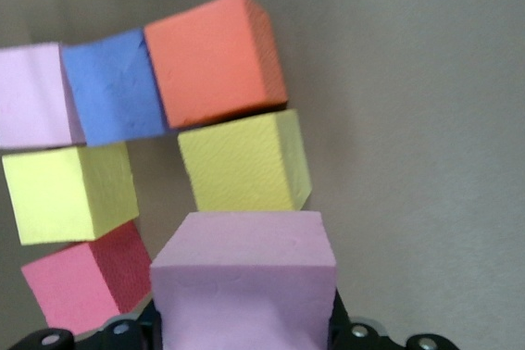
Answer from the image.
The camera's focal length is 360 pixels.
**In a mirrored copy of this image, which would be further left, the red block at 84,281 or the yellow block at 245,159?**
The yellow block

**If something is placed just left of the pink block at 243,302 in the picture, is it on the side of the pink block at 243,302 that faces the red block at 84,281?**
Yes

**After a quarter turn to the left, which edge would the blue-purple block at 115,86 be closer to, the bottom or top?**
Bottom

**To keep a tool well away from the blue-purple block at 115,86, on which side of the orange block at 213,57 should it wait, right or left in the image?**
Right

